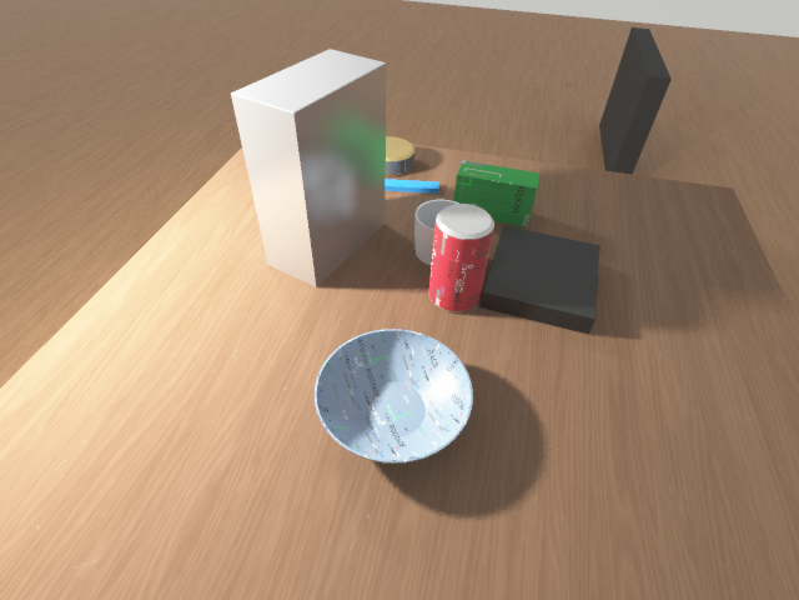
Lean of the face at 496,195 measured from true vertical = 0 deg
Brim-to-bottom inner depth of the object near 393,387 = 3.7 cm
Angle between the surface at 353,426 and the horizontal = 32 deg
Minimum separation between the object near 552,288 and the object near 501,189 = 4.5 cm
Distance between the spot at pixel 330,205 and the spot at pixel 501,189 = 26.8 cm
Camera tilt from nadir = 45 deg
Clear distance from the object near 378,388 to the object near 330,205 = 13.3 cm
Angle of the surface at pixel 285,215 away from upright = 0 deg
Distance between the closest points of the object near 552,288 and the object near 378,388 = 11.1 cm
